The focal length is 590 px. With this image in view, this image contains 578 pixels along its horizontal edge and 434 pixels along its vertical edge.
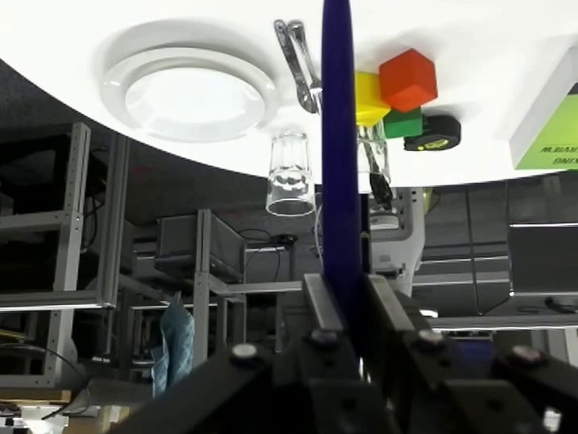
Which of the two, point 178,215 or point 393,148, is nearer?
point 393,148

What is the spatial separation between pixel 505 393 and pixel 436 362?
2.1 centimetres

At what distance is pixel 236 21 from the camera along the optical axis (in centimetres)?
65.8

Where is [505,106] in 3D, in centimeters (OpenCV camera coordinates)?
(30.2, -15.5, 85.7)

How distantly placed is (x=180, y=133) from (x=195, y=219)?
282.3 centimetres

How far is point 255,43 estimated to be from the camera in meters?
0.697

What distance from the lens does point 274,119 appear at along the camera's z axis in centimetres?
86.9

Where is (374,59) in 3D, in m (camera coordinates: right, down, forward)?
(0.103, -0.192, 0.735)

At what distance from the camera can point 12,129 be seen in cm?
233.2

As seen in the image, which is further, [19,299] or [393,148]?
[19,299]

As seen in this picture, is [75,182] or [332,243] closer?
[332,243]

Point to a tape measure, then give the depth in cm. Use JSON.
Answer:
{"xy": [433, 135], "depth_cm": 87.7}

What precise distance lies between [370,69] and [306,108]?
0.331ft

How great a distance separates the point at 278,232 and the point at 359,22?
338.5 centimetres

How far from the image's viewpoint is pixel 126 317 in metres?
3.162

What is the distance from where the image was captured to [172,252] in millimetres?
3470

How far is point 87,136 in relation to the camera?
205.7 centimetres

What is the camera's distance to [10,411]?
2189mm
